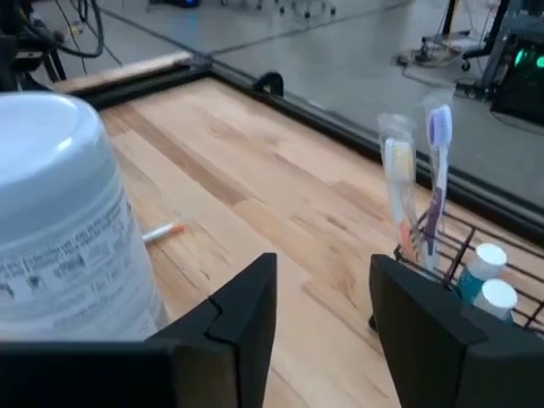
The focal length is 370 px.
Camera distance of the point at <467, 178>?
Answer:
About 195.5 cm.
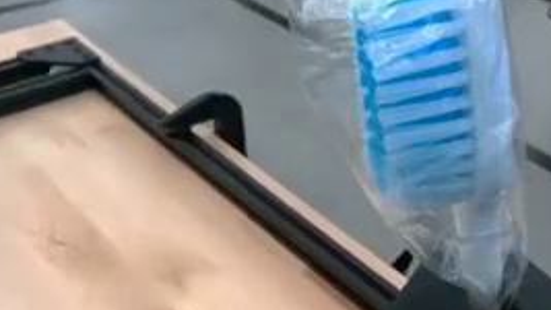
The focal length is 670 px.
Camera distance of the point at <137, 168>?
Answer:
About 61.5 cm.
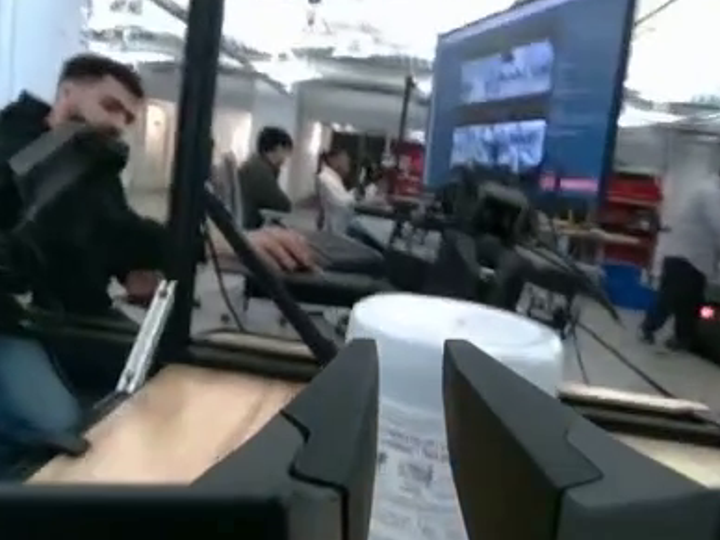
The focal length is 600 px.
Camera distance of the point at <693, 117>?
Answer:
About 512.5 cm.
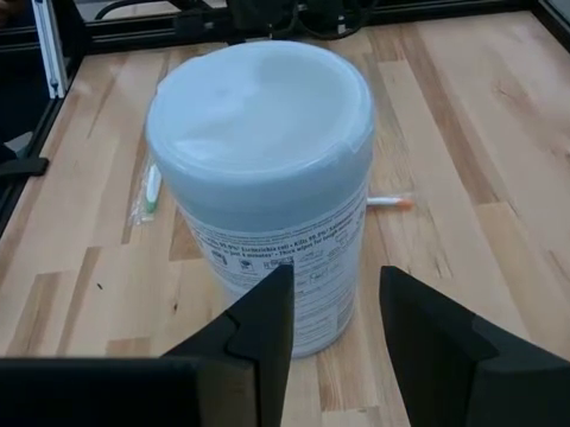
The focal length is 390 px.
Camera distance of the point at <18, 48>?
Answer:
About 62.8 cm.
